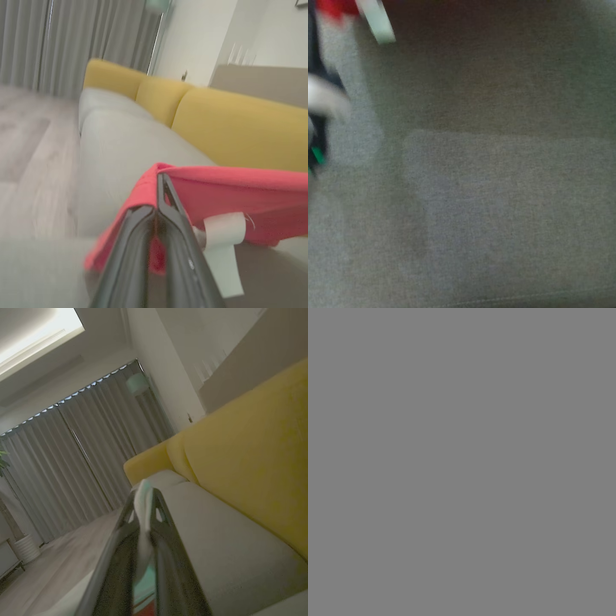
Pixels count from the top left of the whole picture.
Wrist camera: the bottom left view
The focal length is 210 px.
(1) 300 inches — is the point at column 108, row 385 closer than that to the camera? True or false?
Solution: True
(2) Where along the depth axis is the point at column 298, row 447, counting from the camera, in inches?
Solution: The depth is 15.3 inches.
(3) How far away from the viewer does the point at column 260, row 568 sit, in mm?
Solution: Maybe 440 millimeters.
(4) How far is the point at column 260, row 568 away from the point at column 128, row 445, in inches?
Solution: Roughly 129.1 inches in a straight line.
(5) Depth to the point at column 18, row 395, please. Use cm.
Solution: That's 333.5 centimeters.
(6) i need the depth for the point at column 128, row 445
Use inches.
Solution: Depth: 142.2 inches.
